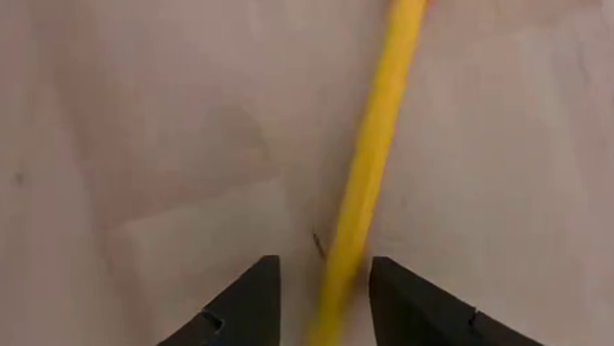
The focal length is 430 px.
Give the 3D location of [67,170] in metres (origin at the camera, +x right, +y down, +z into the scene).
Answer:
(-0.058, -0.001, 0.102)

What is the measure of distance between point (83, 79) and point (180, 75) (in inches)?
0.92

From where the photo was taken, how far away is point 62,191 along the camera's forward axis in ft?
0.34

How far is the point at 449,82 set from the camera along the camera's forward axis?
0.11 metres

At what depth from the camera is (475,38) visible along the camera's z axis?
110 mm

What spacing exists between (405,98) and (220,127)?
46 mm

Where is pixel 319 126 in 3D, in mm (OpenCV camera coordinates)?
(3, -11, 107)

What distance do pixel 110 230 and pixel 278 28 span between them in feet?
0.21

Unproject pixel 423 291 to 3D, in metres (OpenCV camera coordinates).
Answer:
(0.023, 0.023, 0.085)

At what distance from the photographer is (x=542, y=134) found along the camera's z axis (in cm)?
11.2

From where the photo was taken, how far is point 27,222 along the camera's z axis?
0.10 m

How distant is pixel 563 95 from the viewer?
11.2 cm

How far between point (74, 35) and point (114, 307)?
66mm

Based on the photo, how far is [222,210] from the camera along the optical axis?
0.345 feet

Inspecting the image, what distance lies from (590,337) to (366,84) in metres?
0.09

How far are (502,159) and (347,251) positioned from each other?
0.05 meters

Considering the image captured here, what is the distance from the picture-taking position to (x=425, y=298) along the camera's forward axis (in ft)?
0.27

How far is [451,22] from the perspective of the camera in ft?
0.36
